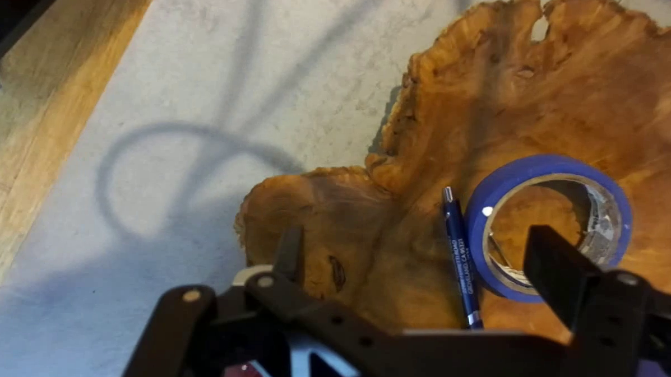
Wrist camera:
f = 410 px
[request] How far into the scene is the surface at <83, 263>, counting from the camera? Tell me briefly.
[reply] 283 millimetres.
[request] I'd like the distance from the camera to the wooden bowl at pixel <560, 97>. Tell me briefly.
[reply] Close to 225 millimetres.
[request] how far away is the blue tape roll at pixel <546, 166> from the camera in this shot
Tell me briefly.
[reply] 237 millimetres or so.
[request] Using depth, how far is the blue tape roll at pixel <546, 166> from the wooden bowl at pixel <560, 97>? Tell me briefly.
[reply] ~39 millimetres
